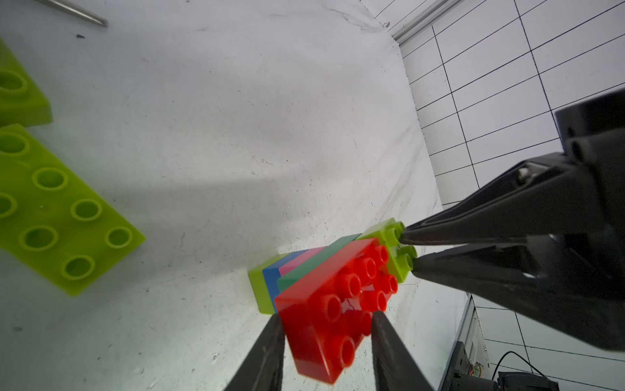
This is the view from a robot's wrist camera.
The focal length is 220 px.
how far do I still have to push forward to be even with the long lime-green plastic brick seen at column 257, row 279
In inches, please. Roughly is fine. 2 inches.
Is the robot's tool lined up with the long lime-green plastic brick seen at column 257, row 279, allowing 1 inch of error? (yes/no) No.
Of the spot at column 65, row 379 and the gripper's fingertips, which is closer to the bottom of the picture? The spot at column 65, row 379.
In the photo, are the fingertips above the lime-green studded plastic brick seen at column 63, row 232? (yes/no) No.
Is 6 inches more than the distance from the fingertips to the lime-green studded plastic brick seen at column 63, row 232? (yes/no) Yes.
